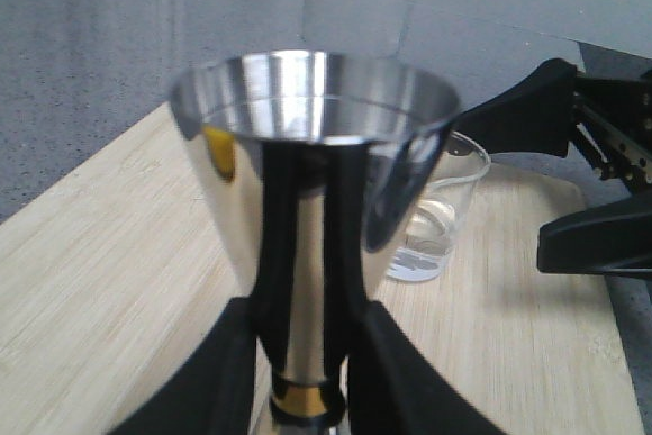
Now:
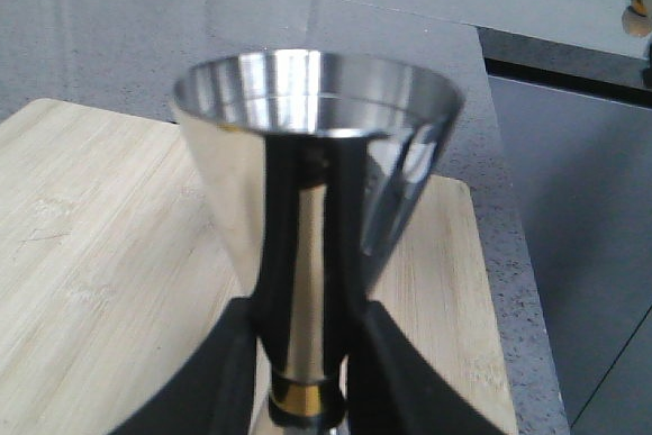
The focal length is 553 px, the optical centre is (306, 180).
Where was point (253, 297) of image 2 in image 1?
on the gripper
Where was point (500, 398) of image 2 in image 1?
[619, 370]
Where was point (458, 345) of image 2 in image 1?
[577, 323]
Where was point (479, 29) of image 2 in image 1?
[580, 45]
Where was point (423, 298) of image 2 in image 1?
[542, 280]
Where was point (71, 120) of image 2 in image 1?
hidden
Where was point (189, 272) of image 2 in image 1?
hidden
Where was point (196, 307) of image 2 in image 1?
hidden
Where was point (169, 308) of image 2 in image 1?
hidden
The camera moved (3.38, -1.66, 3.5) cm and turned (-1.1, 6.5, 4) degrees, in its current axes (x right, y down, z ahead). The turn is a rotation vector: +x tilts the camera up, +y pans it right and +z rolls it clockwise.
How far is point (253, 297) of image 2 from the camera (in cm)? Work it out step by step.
Same point in image 1: it moves with the camera, so can't triangulate
Depth ≈ 9.8 cm
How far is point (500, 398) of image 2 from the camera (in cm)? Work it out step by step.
Same point in image 1: (619, 370)
Lens distortion: small
Corrected for the turn = (619, 370) rotated by (1.1, -6.5, -4) degrees = (550, 329)
Shift in y = 329 - 398 = -69 px
Pixels from centre = 329 - 180 = 149 px
Depth = (focal length * move down - pixels from centre * move ahead) / shift = (553 * (-1.66) - 149 * 3.5) / (-69) = (-917.98 - 521.5) / (-69) = -1439.48 / (-69) = 20.9 cm
